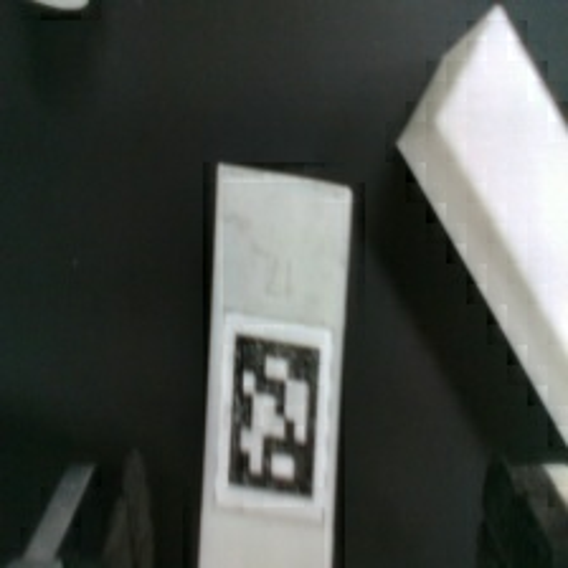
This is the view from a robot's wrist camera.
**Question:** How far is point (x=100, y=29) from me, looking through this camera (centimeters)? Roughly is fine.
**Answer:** 12 centimeters.

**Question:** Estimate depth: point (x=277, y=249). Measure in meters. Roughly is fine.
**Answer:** 0.09 meters.

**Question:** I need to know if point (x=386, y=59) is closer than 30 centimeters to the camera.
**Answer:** Yes.

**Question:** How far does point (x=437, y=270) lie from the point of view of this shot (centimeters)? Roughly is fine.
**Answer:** 12 centimeters.

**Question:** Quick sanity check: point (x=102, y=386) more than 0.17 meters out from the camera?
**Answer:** No.

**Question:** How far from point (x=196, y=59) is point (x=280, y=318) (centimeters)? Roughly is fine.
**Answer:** 5 centimeters.

